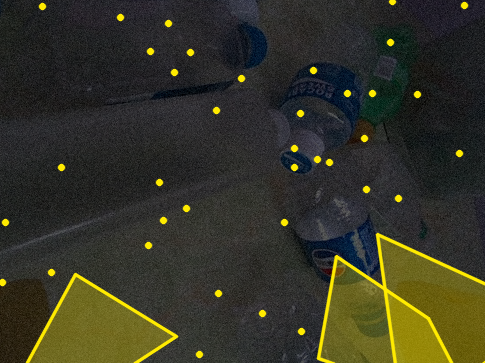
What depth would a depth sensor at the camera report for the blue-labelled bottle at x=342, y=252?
25.3 cm

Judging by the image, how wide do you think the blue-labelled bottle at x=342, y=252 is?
5.2 cm

